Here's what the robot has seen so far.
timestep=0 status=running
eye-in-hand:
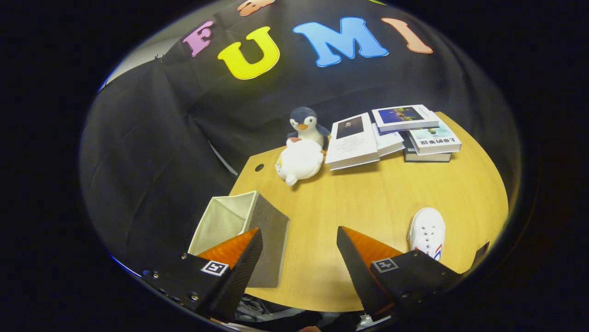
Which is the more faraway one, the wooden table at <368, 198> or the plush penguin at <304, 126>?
The plush penguin
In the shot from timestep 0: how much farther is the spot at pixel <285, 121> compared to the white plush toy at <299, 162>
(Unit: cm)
Approx. 27.5 cm
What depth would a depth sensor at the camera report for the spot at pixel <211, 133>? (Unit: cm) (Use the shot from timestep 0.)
Approx. 90.3 cm
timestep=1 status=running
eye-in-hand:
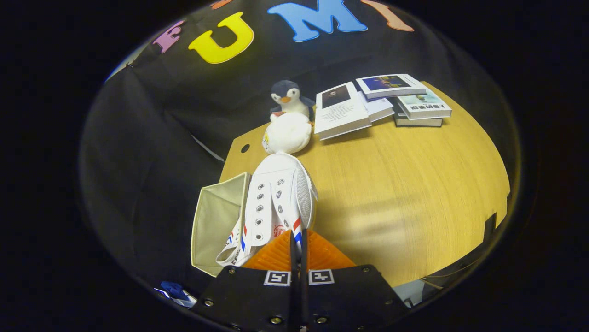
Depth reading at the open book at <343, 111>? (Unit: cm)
Approx. 40.7 cm
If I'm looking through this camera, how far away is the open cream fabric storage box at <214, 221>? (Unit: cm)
Approx. 35.5 cm
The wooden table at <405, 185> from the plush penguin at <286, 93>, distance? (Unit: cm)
Approx. 46.4 cm
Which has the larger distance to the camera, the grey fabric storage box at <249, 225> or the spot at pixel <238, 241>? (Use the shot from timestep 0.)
The grey fabric storage box at <249, 225>
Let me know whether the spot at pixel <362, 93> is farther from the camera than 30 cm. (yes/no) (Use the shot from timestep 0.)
Yes
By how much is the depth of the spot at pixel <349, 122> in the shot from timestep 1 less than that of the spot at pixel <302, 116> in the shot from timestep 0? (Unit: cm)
13.1 cm
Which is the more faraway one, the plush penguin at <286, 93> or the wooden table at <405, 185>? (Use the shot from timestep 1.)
The plush penguin
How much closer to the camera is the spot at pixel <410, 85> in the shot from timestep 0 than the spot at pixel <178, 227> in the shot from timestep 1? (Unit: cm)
20.1 cm
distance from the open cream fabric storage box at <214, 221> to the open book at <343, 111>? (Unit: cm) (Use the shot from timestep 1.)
Approx. 52.5 cm
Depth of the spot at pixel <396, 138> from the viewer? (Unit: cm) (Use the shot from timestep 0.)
Approx. 39.5 cm
